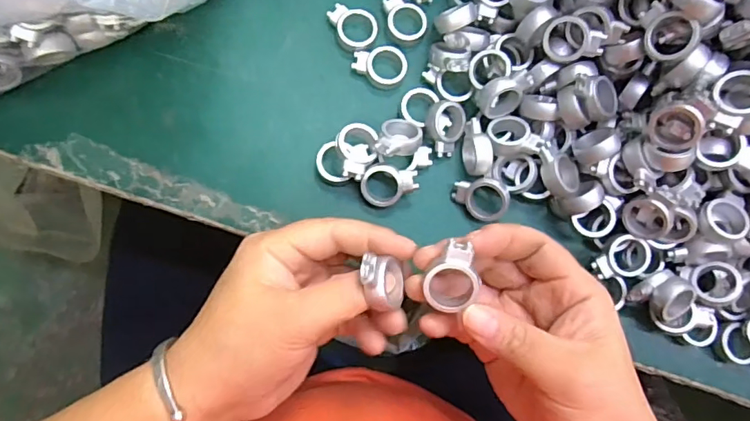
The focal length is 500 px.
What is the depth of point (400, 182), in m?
0.296
